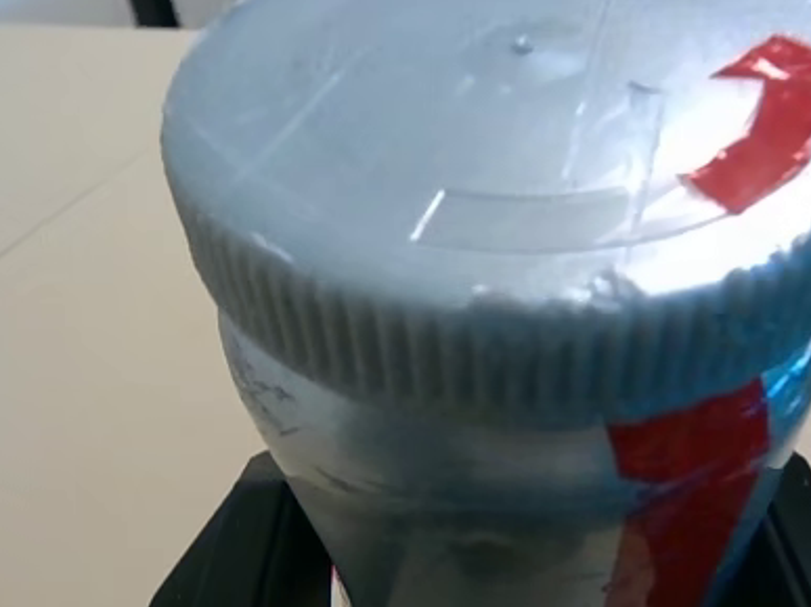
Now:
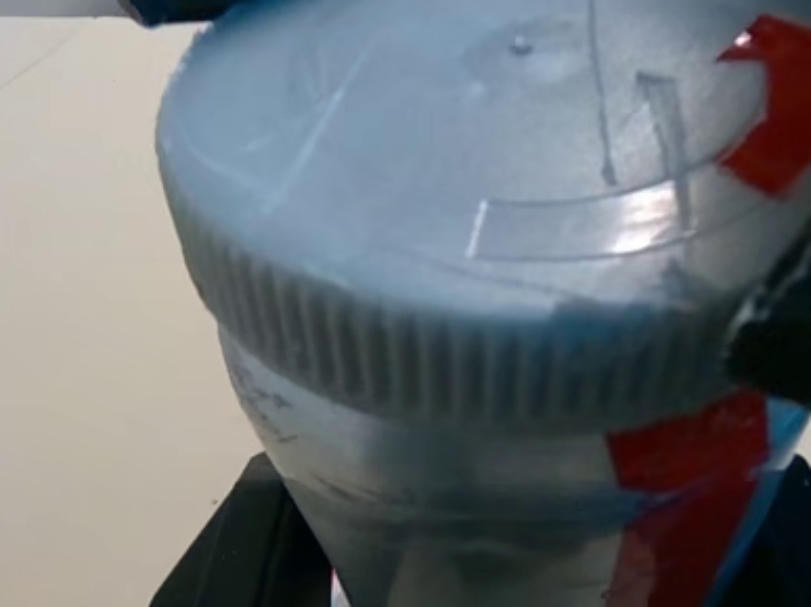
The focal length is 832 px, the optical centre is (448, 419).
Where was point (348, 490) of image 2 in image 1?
on the gripper
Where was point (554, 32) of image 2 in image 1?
moved
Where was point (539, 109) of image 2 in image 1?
moved
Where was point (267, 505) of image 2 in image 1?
on the gripper
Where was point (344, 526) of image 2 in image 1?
on the gripper
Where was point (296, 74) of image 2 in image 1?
moved
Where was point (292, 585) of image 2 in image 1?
on the gripper
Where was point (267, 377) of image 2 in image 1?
on the gripper
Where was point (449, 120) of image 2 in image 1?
moved
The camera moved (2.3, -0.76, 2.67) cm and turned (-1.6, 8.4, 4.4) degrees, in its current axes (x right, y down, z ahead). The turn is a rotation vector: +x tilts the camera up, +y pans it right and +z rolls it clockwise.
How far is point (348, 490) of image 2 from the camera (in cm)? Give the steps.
Match in image 1: it moves with the camera, so can't triangulate
Estimated depth ~ 7.2 cm
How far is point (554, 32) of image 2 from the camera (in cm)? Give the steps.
Match in image 1: it moved, so can't triangulate
Estimated depth ~ 6.8 cm
